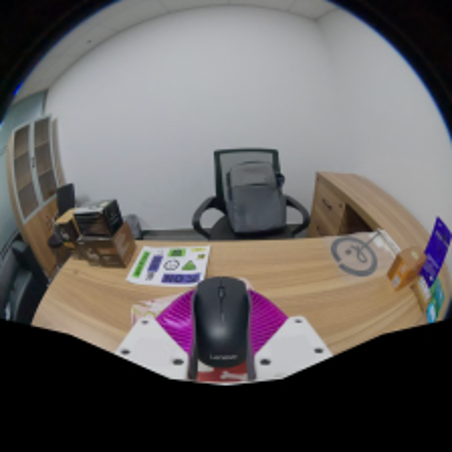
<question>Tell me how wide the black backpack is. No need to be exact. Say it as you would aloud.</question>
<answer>Three hundred twenty-seven millimetres</answer>
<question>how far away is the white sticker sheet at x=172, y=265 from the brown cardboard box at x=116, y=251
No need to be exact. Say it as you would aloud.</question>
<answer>One hundred fifty-two millimetres</answer>
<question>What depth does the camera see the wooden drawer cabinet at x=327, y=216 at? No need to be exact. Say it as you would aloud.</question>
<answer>Nine hundred seventy-seven millimetres</answer>
